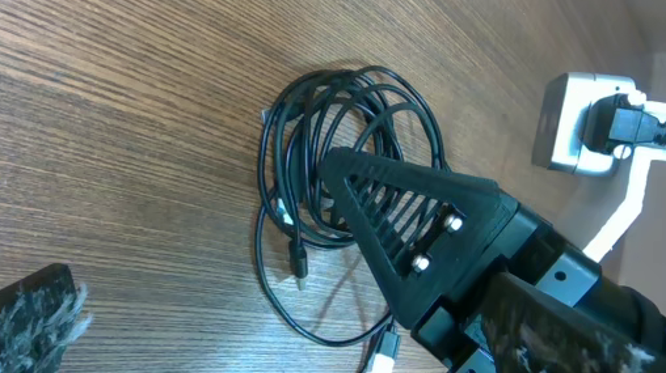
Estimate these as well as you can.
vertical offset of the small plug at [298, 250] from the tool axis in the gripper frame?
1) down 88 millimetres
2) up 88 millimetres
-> 1)
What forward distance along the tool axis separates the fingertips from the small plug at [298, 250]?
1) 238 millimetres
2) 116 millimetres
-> 2)
